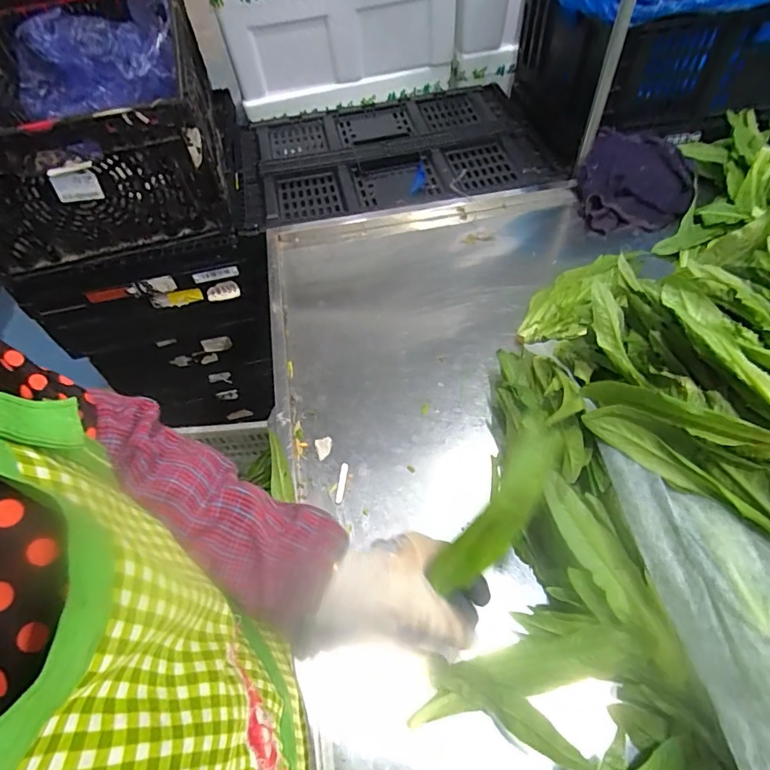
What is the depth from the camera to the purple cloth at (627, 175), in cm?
77.9
